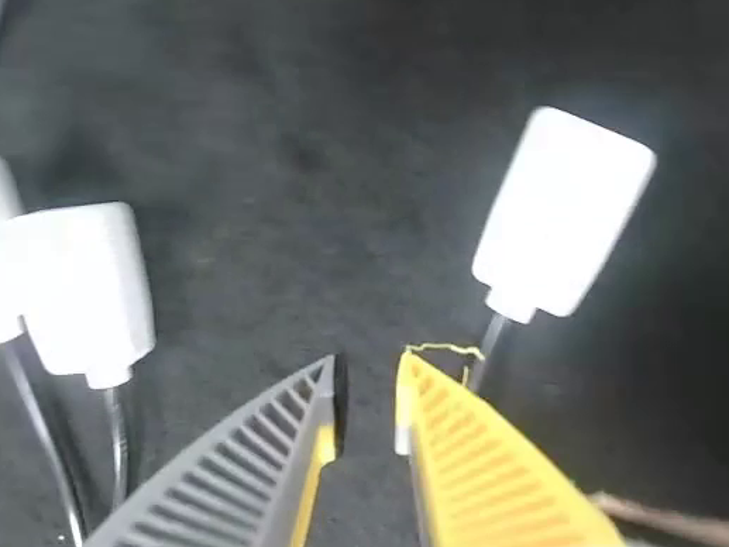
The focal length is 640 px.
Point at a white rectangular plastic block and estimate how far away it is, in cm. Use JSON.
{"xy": [563, 214], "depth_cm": 17.7}
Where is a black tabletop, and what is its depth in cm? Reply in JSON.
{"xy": [291, 74], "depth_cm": 18.5}
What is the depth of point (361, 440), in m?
0.21
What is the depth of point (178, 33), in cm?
18.6
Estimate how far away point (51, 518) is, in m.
0.23
